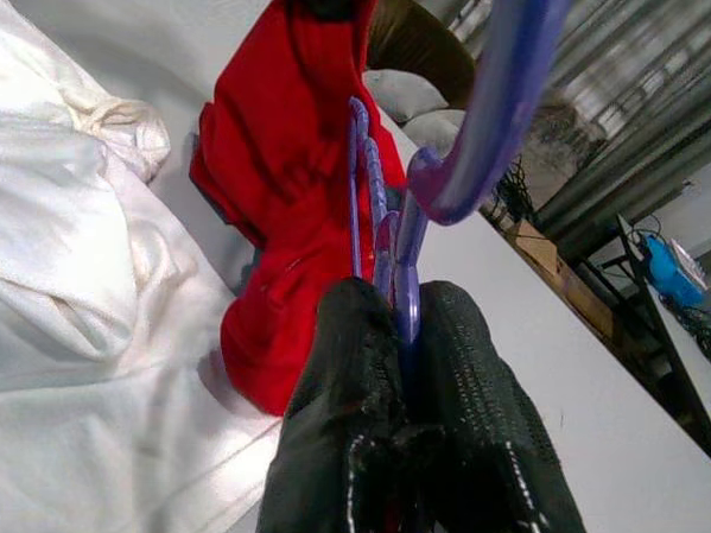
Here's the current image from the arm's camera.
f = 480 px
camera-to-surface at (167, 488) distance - 0.172 meters.
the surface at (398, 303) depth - 0.080 meters.
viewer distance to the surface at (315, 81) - 0.246 meters.
